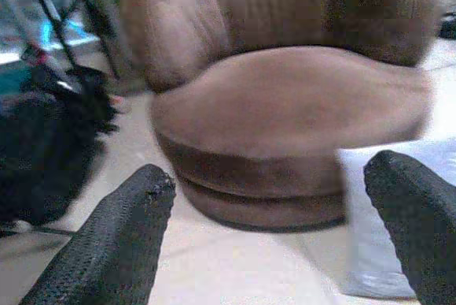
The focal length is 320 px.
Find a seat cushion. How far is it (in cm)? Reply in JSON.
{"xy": [256, 128], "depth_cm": 74.0}
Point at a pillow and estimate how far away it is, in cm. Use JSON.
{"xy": [375, 275], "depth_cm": 74.4}
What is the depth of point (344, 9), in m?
0.958
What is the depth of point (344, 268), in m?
0.860
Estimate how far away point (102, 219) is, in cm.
7.0
